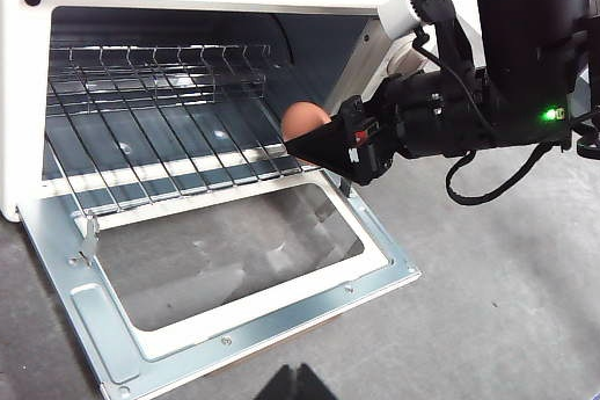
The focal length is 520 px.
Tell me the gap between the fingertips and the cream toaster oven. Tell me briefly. About 43.7 centimetres.
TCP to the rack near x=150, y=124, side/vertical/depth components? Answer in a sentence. 13.6 centimetres to the left, 1.1 centimetres up and 39.4 centimetres forward to get there.
